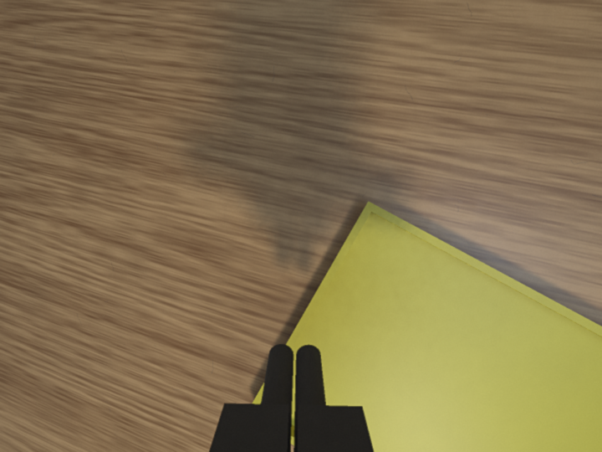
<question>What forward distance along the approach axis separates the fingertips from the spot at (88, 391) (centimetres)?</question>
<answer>Approximately 7.7 cm</answer>
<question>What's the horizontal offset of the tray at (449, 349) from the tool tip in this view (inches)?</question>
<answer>Right: 3.6 in</answer>
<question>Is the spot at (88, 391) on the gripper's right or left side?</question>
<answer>Left</answer>
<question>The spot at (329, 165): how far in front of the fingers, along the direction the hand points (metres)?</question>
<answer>Approximately 0.068 m</answer>
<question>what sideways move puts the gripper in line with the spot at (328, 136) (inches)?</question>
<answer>Right: 0.8 in</answer>
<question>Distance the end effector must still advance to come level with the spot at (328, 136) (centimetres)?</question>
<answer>Approximately 7.2 cm</answer>
